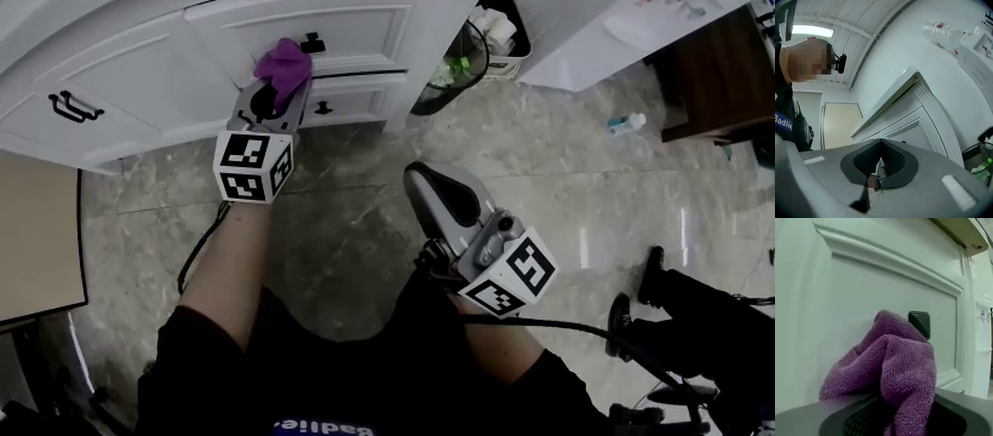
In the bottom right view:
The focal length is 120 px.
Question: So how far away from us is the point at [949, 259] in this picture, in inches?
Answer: 7.8 inches

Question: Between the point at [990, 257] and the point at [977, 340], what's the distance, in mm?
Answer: 3270 millimetres

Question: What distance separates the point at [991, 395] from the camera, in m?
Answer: 0.776 metres

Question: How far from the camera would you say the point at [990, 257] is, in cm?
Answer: 223.2 centimetres

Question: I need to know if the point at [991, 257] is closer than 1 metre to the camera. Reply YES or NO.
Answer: NO

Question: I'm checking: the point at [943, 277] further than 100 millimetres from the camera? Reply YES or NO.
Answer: YES

